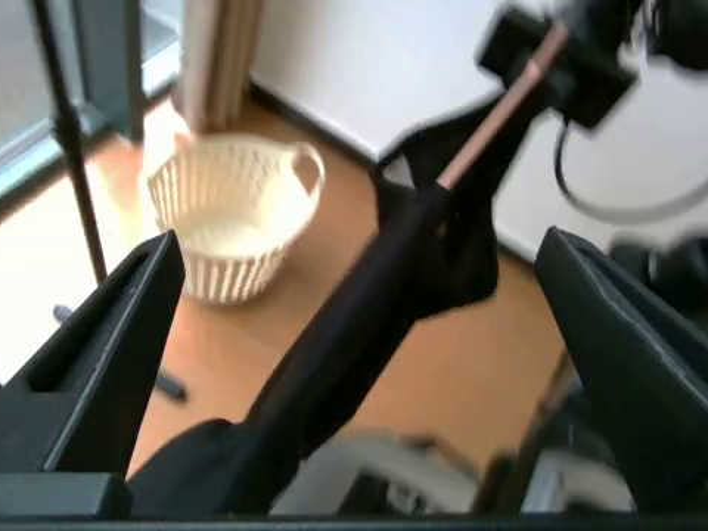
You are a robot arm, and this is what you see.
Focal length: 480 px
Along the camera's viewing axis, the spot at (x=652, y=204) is 1.45 m out.
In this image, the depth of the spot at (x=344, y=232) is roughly 1.63 m.
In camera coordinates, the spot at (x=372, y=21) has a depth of 1.42 m.
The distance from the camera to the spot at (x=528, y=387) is 1.57 m.
